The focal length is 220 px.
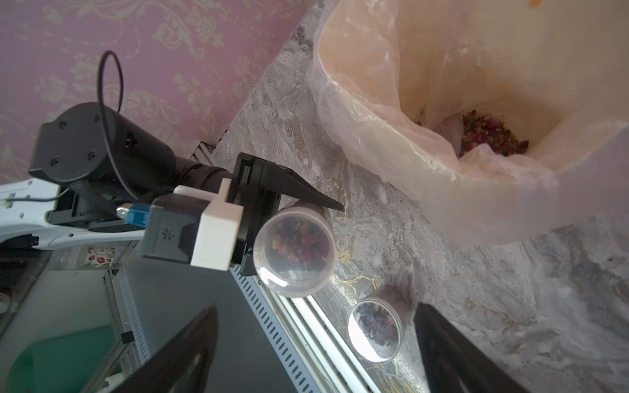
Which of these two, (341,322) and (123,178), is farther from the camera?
(341,322)

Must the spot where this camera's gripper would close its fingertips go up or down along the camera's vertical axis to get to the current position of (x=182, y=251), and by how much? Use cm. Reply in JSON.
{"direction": "up", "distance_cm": 1.9}

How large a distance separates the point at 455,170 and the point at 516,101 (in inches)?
11.50

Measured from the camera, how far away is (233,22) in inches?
21.69

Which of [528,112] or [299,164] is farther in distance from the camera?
[299,164]

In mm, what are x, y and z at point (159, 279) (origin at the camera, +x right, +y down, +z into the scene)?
(-453, 235, 641)

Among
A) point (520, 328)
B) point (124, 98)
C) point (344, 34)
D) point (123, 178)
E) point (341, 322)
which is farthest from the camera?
point (124, 98)

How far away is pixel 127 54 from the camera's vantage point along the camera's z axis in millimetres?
463

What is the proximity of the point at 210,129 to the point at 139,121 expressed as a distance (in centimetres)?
17.5

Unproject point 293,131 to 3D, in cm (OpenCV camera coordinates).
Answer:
(-5.2, -13.8, 53.2)

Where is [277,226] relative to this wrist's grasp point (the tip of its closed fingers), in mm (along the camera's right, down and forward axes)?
(-27, -28, 65)

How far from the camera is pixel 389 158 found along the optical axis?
17.2 centimetres

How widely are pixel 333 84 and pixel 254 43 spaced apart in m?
0.560

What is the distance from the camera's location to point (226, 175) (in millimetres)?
234

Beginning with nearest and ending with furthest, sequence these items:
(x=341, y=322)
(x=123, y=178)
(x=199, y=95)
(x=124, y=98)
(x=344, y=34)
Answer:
(x=123, y=178) → (x=344, y=34) → (x=341, y=322) → (x=124, y=98) → (x=199, y=95)

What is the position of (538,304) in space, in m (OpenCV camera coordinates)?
(0.297, 0.138, 0.292)

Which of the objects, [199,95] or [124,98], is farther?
[199,95]

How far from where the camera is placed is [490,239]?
165 millimetres

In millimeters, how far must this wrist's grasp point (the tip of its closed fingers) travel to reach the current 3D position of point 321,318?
363

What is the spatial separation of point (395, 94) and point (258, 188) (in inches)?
5.56

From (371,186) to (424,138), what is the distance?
282 millimetres

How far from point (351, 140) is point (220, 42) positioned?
542mm

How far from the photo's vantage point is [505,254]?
1.040ft

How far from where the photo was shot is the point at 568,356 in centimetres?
27.2

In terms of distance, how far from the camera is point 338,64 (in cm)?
19.1

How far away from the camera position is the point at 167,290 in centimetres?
61.5

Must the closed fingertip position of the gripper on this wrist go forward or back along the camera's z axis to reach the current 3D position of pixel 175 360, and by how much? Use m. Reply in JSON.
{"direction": "back", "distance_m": 0.025}
